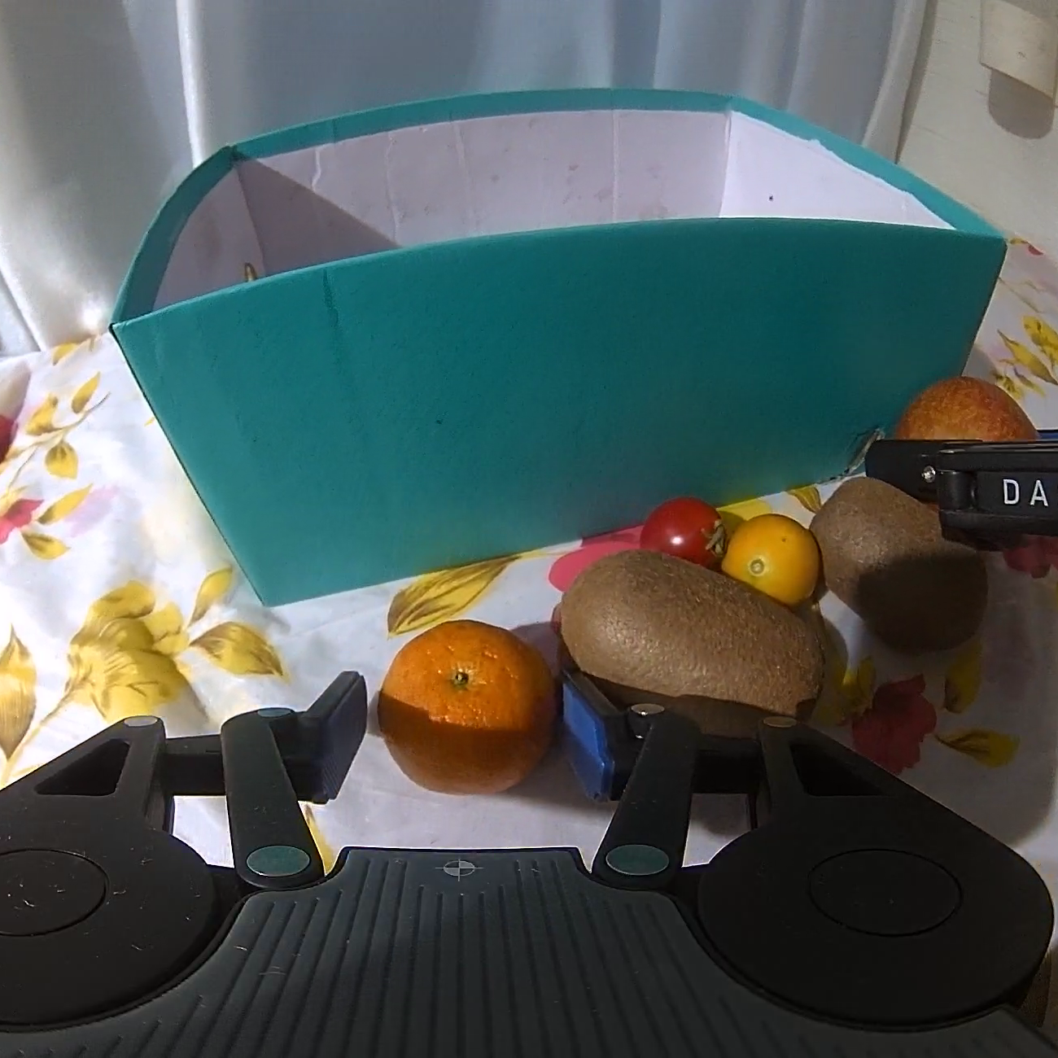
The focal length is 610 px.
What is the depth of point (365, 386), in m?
0.139
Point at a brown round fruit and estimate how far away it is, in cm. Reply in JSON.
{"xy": [959, 409], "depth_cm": 14.5}
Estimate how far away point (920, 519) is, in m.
0.146
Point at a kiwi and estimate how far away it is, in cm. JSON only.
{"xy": [656, 626], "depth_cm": 14.0}
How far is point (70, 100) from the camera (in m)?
0.234
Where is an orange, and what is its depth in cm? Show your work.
Position in the image: (465, 696)
Edges: (467, 620), (467, 793)
Span in the image = 793 - 620 = 173 px
True span ~ 3.9 cm
Distance from the camera = focal length * true span / span in the image = 610 * 3.9 / 173 = 13.8 cm
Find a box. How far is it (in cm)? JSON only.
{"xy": [516, 321], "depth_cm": 13.2}
